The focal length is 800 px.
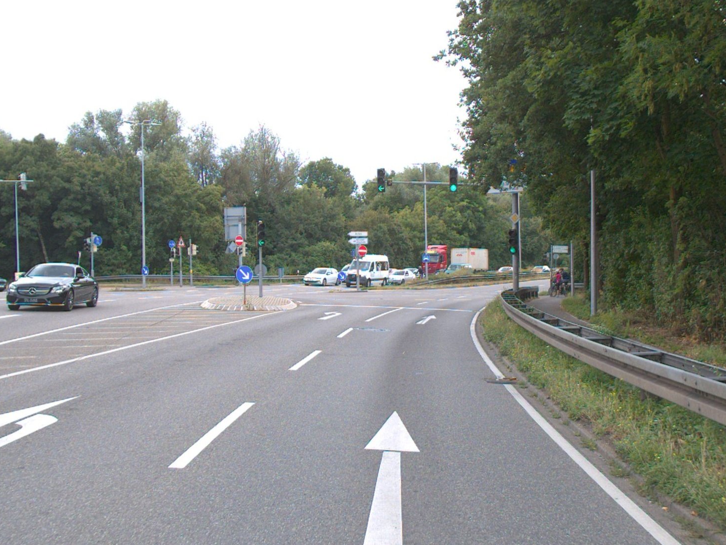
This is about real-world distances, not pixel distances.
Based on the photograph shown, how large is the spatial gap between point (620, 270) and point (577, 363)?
50.3 ft

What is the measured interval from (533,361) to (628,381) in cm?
354

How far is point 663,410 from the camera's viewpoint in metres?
7.60

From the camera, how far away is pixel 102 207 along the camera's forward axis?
72.3m

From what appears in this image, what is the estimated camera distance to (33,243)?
7179 centimetres

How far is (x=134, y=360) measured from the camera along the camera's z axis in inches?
514

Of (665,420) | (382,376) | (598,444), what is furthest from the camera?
(382,376)

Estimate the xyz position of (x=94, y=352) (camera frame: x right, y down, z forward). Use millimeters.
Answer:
(-4677, 1330, 14035)

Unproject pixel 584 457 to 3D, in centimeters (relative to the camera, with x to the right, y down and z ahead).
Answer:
(187, 149, 676)

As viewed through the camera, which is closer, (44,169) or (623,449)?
(623,449)

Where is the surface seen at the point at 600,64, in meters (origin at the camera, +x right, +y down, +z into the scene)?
(4.05, -3.38, 13.57)

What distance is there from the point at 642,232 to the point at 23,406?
16.3 metres

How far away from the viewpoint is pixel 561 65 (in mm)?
13437

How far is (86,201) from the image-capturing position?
237ft

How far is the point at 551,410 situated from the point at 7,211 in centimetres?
6973

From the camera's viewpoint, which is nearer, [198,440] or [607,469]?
[607,469]

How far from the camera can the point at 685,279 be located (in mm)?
17744

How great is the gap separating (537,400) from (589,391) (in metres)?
1.64

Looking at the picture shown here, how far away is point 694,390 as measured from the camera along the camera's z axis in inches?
260

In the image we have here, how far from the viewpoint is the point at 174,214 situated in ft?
253

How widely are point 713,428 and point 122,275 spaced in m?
72.8

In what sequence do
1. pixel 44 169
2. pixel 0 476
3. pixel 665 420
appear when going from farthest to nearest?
1. pixel 44 169
2. pixel 665 420
3. pixel 0 476

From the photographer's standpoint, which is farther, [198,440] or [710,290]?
[710,290]
